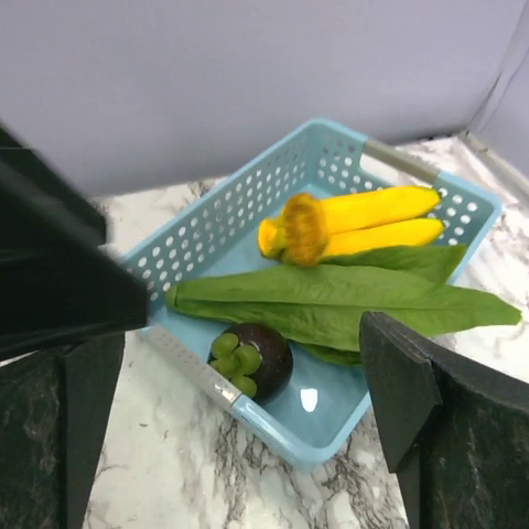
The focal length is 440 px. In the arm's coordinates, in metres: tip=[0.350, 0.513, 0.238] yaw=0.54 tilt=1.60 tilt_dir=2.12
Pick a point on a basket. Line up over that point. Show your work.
Basket: pixel (306, 423)
Spot straight below the gripper: (237, 490)
Error right in the picture ≈ 0.054 m
Error up in the picture ≈ 0.047 m
Picture right, in the arm's axes = (cos(yaw), sin(yaw)) = (cos(0.54), sin(0.54)) = (0.858, 0.514)
Picture up, in the arm's axes = (-sin(yaw), cos(yaw)) = (-0.514, 0.858)
Move = error right × picture right + error up × picture up = 0.054 × (0.858, 0.514) + 0.047 × (-0.514, 0.858) = (0.022, 0.068) m
New position = tip + move = (0.350, 0.513) + (0.022, 0.068) = (0.372, 0.581) m
Length of the move = √(0.022² + 0.068²) = 0.071 m
Lined up before moving (within 0.02 m)? 0.071 ≥ 0.02, so no
